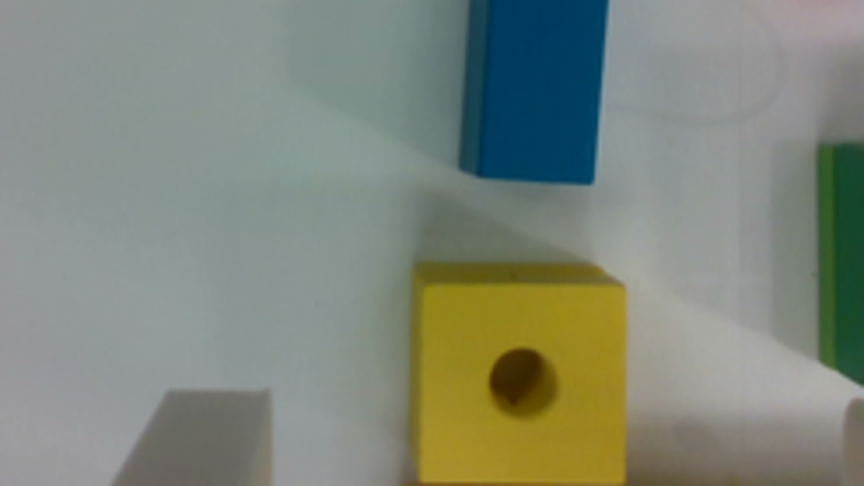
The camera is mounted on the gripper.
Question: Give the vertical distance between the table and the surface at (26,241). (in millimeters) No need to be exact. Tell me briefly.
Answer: Relative to the table, the height of the surface at (26,241) is 0 mm.

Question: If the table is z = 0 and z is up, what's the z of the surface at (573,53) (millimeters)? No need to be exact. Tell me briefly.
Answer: The surface at (573,53) is 27 mm above the table.

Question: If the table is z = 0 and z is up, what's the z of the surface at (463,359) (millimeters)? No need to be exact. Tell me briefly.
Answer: Measured up from the table, the surface at (463,359) is at 29 mm.

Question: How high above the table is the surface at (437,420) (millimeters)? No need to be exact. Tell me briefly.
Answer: Relative to the table, the height of the surface at (437,420) is 29 mm.

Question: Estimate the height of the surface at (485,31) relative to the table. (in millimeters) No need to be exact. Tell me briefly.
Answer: The surface at (485,31) is 24 mm above the table.

